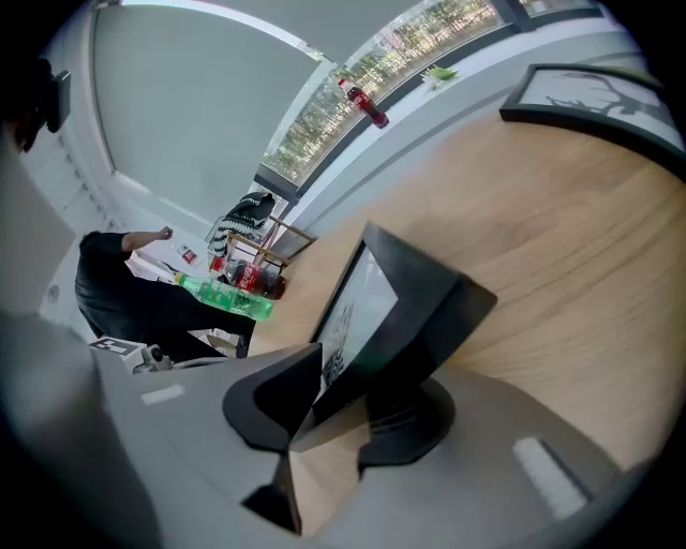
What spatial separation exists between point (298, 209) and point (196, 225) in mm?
1305

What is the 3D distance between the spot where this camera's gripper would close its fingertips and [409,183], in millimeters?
189

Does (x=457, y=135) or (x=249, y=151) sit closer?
(x=457, y=135)

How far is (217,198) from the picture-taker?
3.732 ft

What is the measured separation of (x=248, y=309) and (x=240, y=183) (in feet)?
3.58

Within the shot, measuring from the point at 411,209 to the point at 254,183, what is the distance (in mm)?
1356

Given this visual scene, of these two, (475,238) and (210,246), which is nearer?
(475,238)

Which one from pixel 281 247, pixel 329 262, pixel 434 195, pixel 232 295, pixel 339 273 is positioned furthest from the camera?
pixel 281 247

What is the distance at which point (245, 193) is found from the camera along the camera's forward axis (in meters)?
1.08

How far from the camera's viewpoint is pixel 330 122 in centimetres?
73.8

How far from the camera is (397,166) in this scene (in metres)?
0.60

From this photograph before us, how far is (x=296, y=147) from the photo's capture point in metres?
0.89

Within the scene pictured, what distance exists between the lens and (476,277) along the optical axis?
3.38 inches

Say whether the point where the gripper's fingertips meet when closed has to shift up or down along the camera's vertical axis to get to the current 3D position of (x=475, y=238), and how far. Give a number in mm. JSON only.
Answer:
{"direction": "up", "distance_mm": 74}

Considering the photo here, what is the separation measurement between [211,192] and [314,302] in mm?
1516

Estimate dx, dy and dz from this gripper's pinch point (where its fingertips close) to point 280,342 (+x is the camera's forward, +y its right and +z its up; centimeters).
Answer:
(16.7, -10.7, -8.4)

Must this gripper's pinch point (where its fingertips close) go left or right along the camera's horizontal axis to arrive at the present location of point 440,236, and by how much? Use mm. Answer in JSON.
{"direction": "right", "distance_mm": 87}

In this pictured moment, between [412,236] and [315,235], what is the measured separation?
1043 millimetres

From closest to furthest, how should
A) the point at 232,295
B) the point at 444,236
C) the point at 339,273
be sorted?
the point at 444,236 → the point at 339,273 → the point at 232,295

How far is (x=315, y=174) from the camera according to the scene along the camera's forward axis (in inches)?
39.14

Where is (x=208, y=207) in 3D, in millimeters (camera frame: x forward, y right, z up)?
(1239, -1277, 586)

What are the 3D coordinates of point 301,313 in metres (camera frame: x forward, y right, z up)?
(0.252, -0.065, -0.073)

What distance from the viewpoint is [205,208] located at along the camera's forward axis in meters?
1.25

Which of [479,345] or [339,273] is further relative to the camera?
[339,273]

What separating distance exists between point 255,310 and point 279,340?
0.14m

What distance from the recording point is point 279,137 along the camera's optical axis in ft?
2.73

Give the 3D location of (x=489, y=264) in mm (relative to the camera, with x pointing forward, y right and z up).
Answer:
(82, 93, 3)
